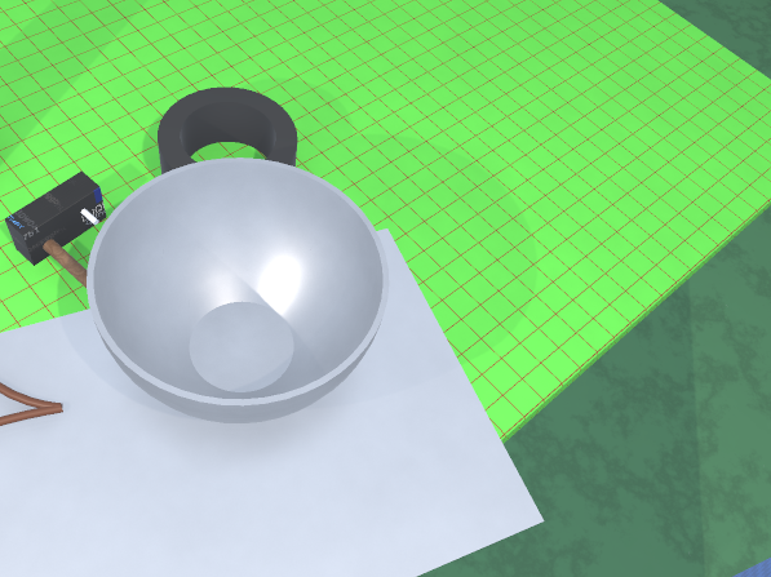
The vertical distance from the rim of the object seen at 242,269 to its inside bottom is 0.100 metres.
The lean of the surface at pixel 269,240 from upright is 34°.
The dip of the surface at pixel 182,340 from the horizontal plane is 42°.
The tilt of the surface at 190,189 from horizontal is 81°.
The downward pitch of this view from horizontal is 56°.
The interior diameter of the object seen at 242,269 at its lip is 0.182 metres.
